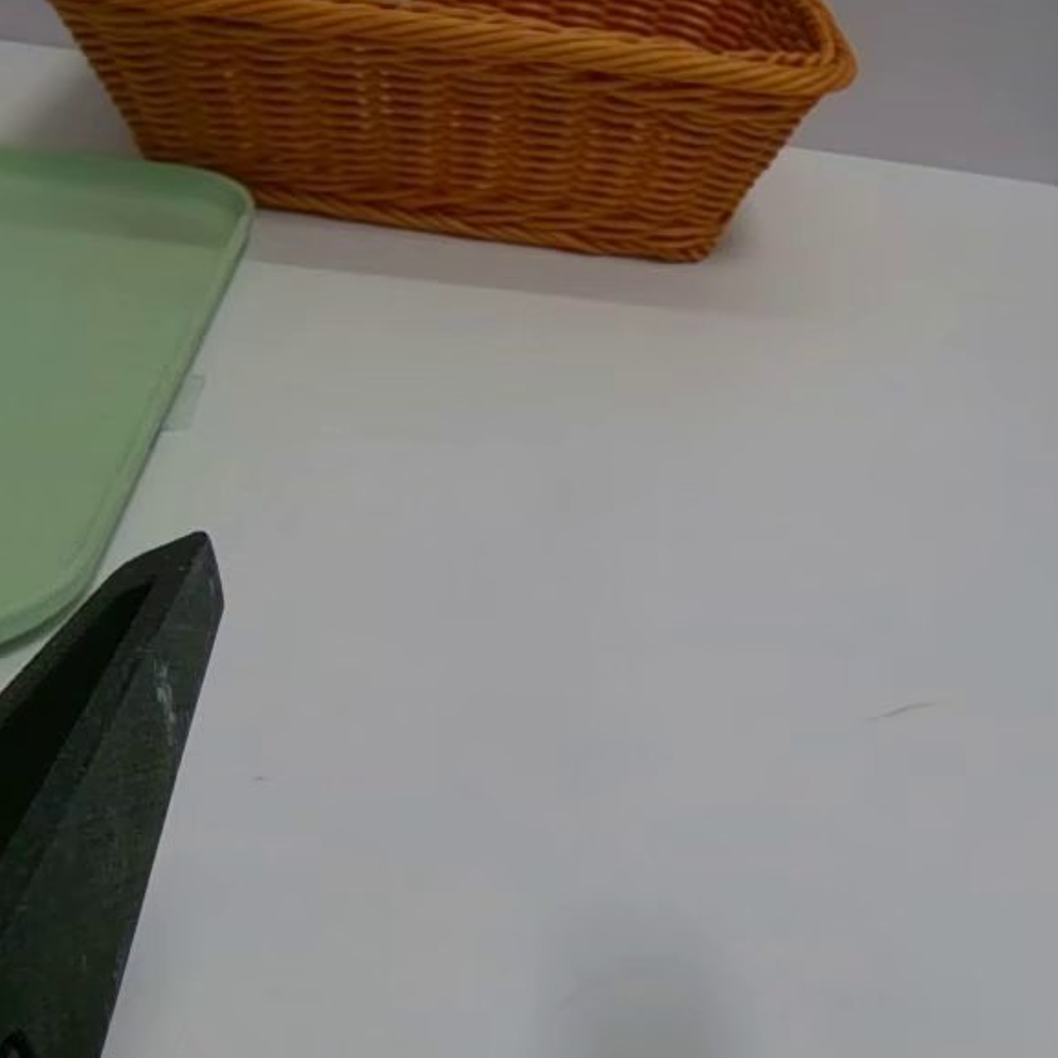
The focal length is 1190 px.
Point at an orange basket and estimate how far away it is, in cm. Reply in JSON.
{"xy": [466, 99], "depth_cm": 41.3}
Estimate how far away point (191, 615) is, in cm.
11.3
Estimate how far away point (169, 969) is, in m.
0.21
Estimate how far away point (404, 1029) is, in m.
0.21
